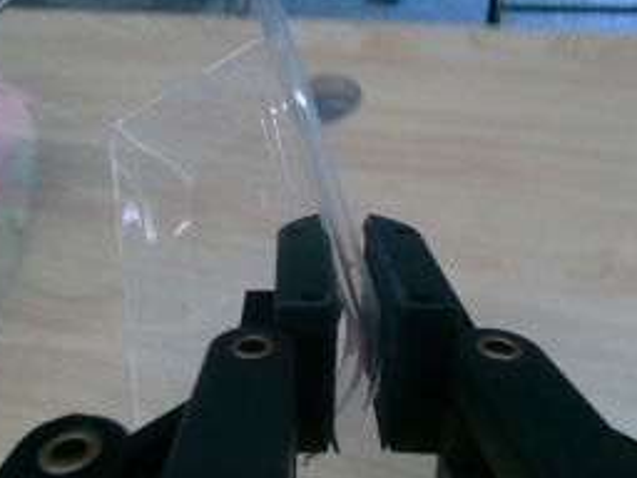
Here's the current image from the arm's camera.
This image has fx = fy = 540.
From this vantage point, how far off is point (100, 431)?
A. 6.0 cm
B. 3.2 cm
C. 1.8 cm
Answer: A
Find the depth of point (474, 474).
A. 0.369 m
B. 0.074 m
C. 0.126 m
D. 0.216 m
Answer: B
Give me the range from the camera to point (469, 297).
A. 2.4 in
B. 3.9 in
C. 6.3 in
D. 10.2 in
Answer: D
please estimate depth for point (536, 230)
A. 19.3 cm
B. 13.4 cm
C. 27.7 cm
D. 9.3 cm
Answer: C
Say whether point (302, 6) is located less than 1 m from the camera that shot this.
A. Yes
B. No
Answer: B
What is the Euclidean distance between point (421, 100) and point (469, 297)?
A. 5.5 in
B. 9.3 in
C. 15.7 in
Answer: A
